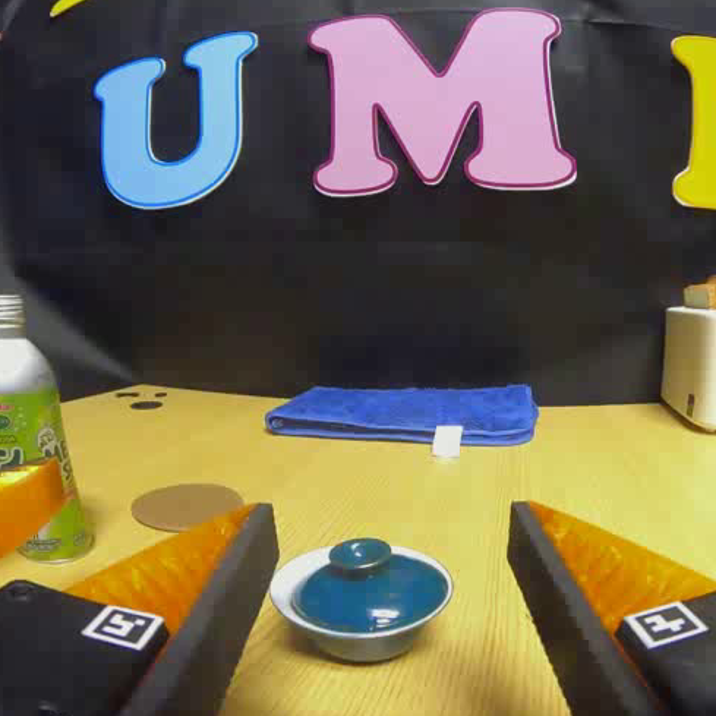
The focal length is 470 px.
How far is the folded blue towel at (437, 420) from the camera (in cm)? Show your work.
Real size ≈ 36.6 cm
Endpoints: (265, 422), (536, 420)
Size in pixels = √((536 - 265)² + (422 - 420)²) = 271 px
Distance from the camera = focal length × real size / size in pixels = 470 × 36.6 / 271 = 63.5 cm
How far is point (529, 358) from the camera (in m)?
0.71
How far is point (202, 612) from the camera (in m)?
0.08
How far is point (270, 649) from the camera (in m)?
0.17
